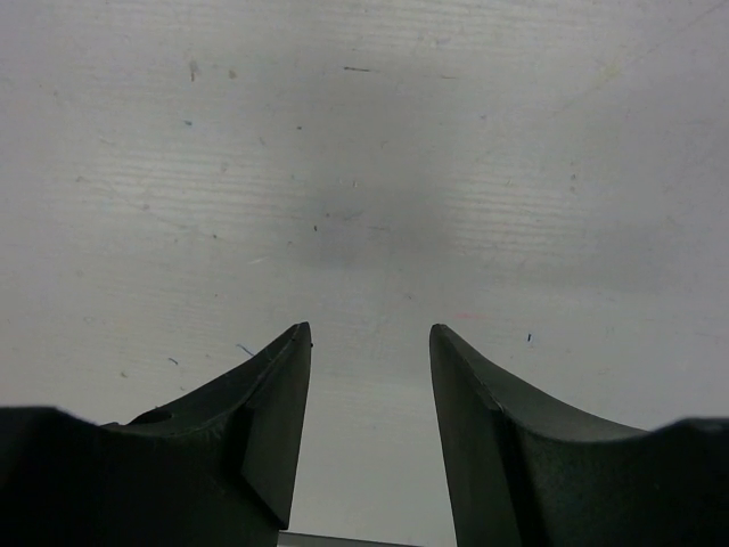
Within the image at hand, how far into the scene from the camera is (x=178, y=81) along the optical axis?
174 mm

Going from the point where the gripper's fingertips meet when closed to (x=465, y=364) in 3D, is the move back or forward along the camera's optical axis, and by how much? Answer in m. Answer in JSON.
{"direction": "back", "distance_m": 0.041}

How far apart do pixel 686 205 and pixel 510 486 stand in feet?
0.57

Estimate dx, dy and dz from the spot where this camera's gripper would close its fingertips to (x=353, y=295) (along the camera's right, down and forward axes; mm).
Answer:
(-8, -11, 62)

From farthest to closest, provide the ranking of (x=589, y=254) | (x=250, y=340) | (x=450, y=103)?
(x=250, y=340)
(x=589, y=254)
(x=450, y=103)

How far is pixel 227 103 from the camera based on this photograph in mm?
176

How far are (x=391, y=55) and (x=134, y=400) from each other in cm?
22.0

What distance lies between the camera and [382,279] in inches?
8.13

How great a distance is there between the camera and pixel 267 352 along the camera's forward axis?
11.6 cm

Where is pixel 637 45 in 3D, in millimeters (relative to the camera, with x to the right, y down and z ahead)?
(96, -86, 161)

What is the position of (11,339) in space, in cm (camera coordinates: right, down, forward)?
(-19.0, 3.1, 23.2)

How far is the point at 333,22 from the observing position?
0.16 m

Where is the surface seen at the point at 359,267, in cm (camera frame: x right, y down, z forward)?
(-0.7, -0.6, 20.4)

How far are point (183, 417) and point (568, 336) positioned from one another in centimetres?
18.9

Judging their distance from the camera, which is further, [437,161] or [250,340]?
[250,340]

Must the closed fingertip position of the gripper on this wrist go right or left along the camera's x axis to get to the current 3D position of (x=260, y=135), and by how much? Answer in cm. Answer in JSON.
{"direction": "left", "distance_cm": 4.5}

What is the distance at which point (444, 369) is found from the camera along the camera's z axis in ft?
0.41

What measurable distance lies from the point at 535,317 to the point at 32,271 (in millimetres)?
243

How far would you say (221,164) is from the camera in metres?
0.19

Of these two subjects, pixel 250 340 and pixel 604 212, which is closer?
pixel 604 212

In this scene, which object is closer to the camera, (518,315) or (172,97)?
(172,97)

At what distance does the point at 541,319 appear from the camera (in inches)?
8.31

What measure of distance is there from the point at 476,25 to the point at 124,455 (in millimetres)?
172

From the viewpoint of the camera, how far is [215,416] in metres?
0.07

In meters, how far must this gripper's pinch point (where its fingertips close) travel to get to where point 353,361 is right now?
0.08

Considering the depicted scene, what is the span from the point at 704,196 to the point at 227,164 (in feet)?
0.65

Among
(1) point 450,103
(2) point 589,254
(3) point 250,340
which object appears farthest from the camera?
(3) point 250,340
